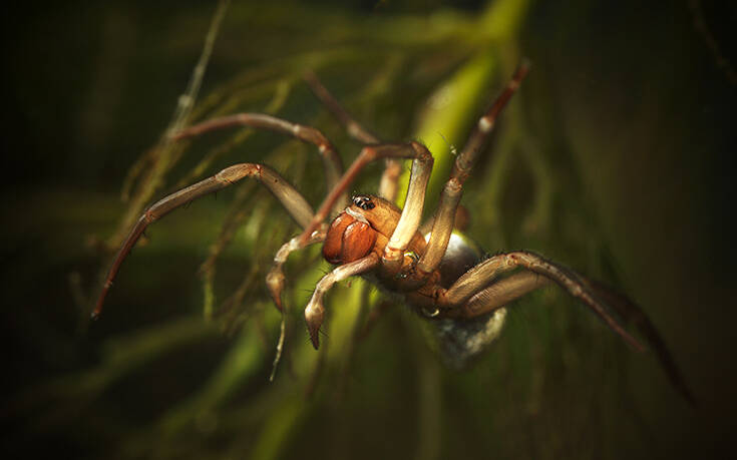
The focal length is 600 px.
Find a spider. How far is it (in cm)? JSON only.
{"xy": [401, 239], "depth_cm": 3.1}
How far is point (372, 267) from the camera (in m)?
0.03
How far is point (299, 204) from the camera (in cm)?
3.2
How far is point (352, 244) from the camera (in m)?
0.03
